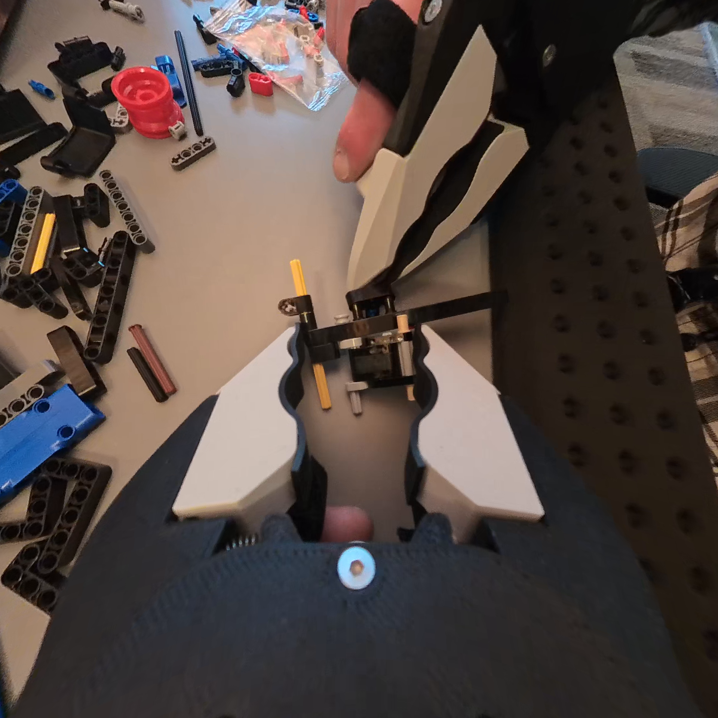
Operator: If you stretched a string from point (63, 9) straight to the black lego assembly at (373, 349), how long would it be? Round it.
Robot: It comes to 33 centimetres.
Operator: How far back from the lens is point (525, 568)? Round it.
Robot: Looks like 5 centimetres.
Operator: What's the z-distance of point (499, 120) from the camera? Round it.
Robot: The camera is 13 centimetres from point (499, 120).
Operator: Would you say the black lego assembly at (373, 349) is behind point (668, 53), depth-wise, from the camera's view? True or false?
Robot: False
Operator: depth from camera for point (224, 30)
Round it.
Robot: Approximately 20 centimetres.
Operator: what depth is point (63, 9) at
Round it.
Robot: It's 21 centimetres away.
